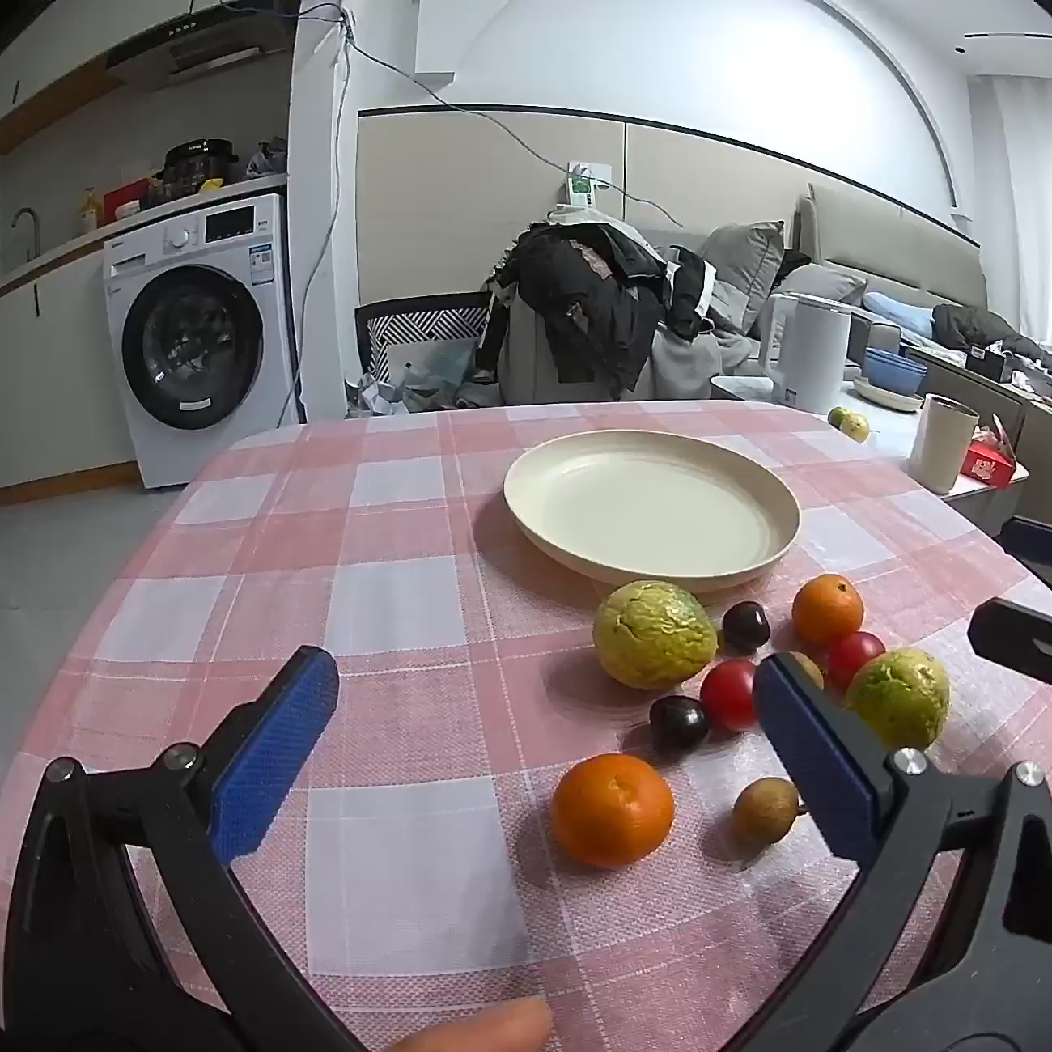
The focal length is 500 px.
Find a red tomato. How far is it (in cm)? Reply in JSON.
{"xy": [726, 688], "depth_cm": 18.1}
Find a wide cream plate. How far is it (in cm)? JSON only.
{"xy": [618, 506], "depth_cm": 34.5}
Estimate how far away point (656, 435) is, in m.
0.40
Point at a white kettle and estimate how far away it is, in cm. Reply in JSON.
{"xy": [816, 334], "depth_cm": 79.1}
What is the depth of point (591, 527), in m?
0.32
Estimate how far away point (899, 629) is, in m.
0.23
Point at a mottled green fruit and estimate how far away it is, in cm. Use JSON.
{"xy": [654, 637], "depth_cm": 18.8}
